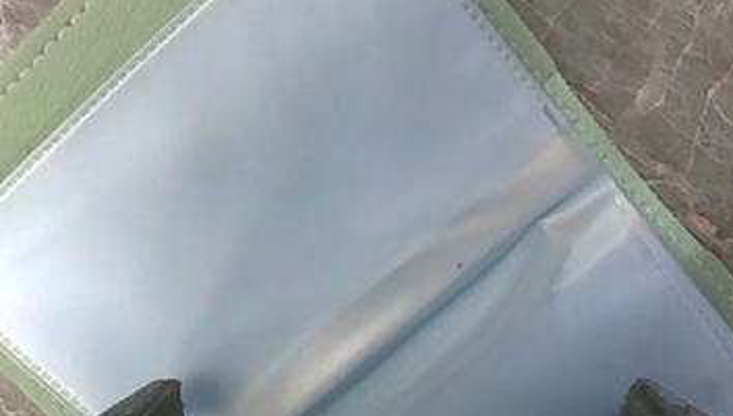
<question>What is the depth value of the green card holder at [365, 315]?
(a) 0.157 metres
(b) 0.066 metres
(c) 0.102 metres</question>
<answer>(a)</answer>
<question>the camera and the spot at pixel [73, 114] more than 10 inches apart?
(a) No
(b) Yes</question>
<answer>(a)</answer>
